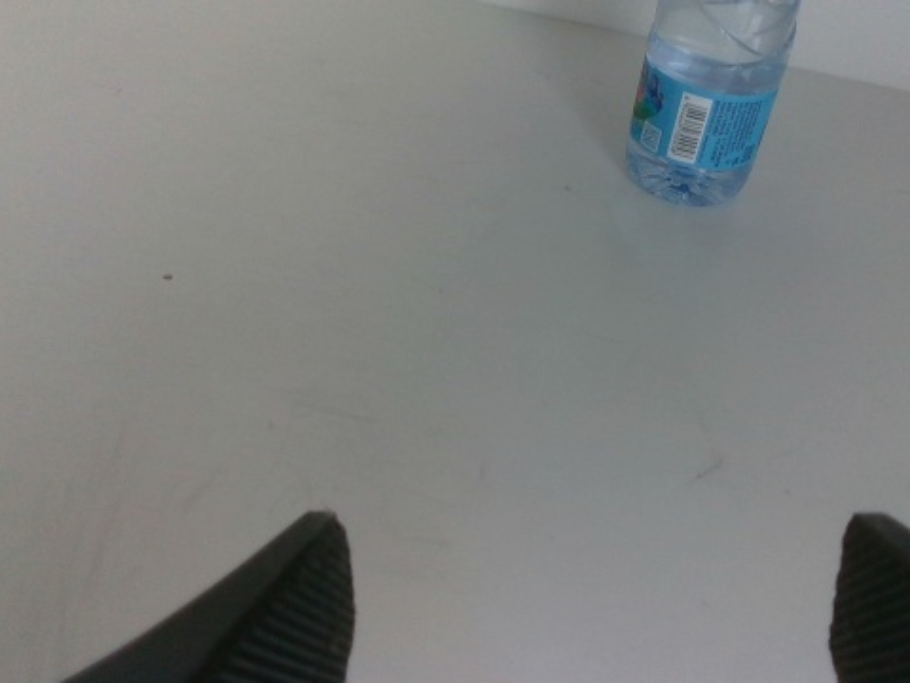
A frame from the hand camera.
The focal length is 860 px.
Compared with the jaws, is the bottle located at [719, 40] on the left or the right?
Right

Need depth of the bottle located at [719, 40] from the camera. Report lengths in millimeters.
Approx. 376 mm

Wrist camera view: which way, up or down, to aim the gripper at the bottle located at [719, 40]?
Up

